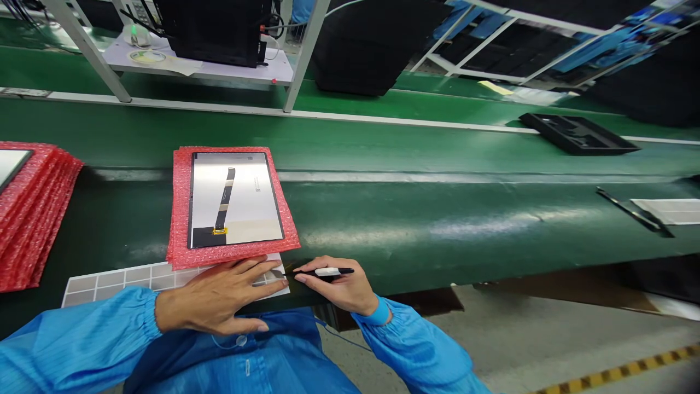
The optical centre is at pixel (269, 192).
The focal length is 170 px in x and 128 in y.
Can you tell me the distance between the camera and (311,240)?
35.4 cm

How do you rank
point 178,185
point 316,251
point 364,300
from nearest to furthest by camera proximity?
point 364,300, point 178,185, point 316,251

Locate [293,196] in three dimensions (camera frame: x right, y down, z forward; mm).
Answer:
(56, 11, 397)

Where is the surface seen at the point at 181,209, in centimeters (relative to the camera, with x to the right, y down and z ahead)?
(-14.6, 3.6, 29.0)

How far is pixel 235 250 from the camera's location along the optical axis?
27.0 cm

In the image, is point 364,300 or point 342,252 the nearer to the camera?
point 364,300

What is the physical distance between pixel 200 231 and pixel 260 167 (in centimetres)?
19.4

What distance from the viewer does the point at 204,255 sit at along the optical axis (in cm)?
25.8

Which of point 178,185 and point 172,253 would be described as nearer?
point 172,253

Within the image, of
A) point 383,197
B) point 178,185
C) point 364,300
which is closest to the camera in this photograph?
point 364,300

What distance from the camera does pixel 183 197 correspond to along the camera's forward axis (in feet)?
0.989

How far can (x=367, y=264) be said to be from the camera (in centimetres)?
33.6

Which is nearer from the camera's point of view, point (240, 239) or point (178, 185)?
point (240, 239)

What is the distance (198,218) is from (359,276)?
0.265 m

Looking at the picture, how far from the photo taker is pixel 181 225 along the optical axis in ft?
0.908

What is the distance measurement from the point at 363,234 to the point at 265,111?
1.786 ft

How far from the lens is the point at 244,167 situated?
349 millimetres

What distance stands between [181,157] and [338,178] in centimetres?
36.3

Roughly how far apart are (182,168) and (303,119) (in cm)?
44.5

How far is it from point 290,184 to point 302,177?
41 mm

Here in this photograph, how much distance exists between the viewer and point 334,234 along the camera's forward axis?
1.196ft

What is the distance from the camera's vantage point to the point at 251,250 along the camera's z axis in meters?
0.275

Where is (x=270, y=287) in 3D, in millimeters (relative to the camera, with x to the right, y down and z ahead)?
(3, 195, 269)
